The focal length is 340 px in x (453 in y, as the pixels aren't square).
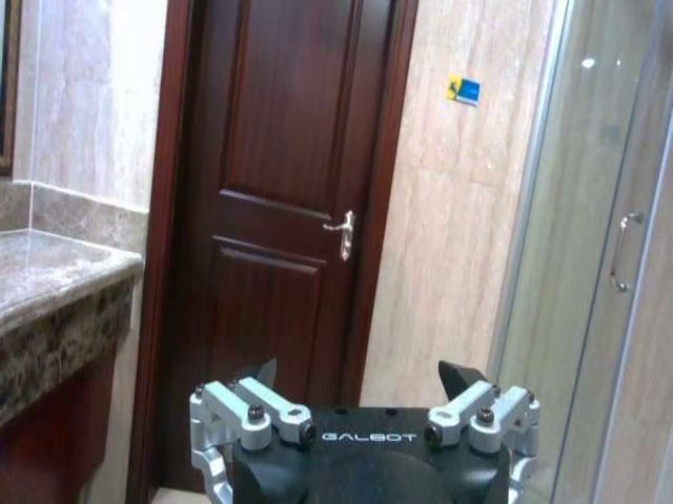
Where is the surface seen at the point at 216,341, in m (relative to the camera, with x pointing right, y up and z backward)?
(-0.466, -0.240, -1.265)

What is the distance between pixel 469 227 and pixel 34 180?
1454mm

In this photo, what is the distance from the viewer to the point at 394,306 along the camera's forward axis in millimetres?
1235

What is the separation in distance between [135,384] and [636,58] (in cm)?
165.6

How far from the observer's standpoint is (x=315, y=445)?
123mm

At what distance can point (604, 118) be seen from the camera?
985mm

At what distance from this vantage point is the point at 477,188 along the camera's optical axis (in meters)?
1.245

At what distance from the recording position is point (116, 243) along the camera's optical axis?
1.098m

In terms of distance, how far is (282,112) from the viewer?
123.4 cm

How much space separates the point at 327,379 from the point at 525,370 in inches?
27.68

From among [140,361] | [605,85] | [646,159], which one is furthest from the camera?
[140,361]

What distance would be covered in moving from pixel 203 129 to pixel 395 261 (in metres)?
0.770

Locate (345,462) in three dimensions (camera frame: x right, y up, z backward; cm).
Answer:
(0.1, -5.2, -11.5)

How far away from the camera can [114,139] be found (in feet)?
3.579

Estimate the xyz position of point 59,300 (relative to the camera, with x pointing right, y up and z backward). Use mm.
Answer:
(-606, -72, -726)

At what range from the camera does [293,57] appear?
122.3 centimetres

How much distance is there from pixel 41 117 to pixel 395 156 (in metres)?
1.136

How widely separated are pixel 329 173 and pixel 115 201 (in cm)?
72.0

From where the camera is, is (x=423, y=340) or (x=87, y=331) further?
(x=423, y=340)

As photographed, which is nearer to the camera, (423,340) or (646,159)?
(646,159)

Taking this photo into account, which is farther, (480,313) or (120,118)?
(480,313)

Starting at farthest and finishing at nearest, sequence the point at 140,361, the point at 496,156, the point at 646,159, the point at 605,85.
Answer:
the point at 496,156
the point at 140,361
the point at 605,85
the point at 646,159

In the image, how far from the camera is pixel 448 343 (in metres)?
1.270
